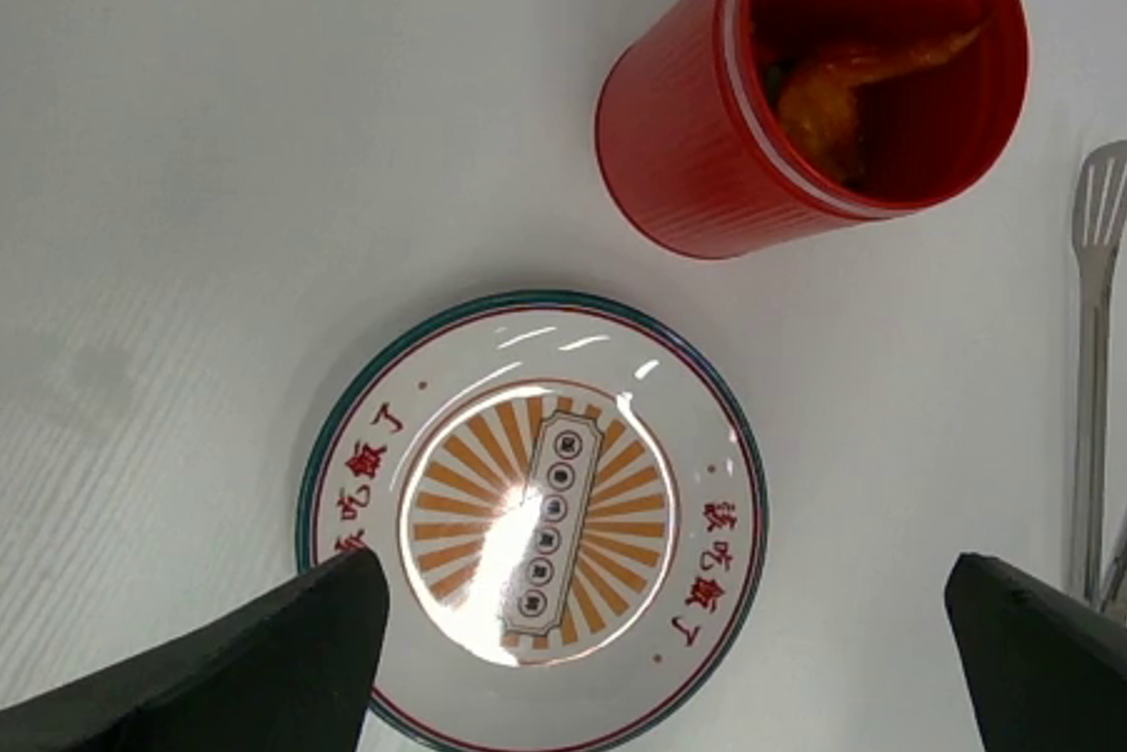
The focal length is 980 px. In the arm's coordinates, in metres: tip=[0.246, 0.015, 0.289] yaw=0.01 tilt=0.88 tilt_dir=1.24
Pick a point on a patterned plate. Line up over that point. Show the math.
Patterned plate: at (541, 460)
Where the gripper would land: (435, 457)
Gap right in the image: about 0.045 m
Gap up in the image: about -0.001 m
Image right, in the arm's axes = (cos(yaw), sin(yaw)) = (cos(0.01), sin(0.01)) = (1.000, 0.010)
Image up, in the arm's axes = (-sin(yaw), cos(yaw)) = (-0.010, 1.000)
Move = gap right * image right + gap up * image up = 0.045 * (1.000, 0.010) + (-0.001) * (-0.010, 1.000) = (0.045, -0.001) m
Target = tip + move = (0.246, 0.015) + (0.045, -0.001) = (0.291, 0.014) m
Distance to move = sqrt(0.045^2 + (-0.001)^2) = 0.045 m
Lined up before moving (within 0.02 m)? 0.045 >= 0.02, so no
